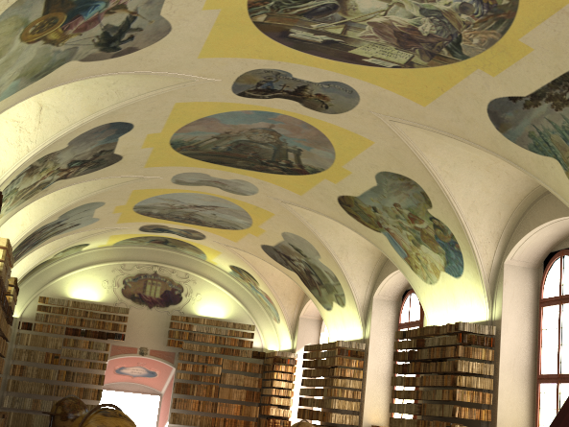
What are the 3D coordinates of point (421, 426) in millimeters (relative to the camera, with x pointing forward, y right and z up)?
(19309, 3107, -4813)

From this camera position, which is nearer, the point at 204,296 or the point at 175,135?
the point at 175,135

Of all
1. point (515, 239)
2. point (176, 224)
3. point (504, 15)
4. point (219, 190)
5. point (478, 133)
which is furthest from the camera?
point (176, 224)

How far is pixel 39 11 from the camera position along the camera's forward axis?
33.4ft

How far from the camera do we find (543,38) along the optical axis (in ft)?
39.8

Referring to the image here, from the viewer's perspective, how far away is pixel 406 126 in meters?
16.6

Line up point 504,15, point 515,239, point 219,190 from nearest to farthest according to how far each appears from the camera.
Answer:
point 504,15
point 515,239
point 219,190

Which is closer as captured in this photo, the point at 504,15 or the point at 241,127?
the point at 504,15

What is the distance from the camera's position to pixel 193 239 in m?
32.0

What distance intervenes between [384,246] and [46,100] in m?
10.1

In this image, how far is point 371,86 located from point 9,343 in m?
22.1

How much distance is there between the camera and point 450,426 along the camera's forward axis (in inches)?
711

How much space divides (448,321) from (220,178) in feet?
23.6

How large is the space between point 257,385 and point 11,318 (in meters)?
10.2

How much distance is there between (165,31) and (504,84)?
546 centimetres

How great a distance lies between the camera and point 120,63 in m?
13.7

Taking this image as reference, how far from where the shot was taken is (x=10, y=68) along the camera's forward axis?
441 inches

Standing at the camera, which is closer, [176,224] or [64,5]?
[64,5]

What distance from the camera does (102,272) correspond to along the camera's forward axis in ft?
111

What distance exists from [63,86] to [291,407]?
20482 millimetres

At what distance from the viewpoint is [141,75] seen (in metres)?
15.1

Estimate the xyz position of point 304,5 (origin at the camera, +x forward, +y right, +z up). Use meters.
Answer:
(12.63, 0.30, 3.11)

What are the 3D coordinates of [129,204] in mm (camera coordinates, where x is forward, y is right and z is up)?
(26348, -4787, 272)
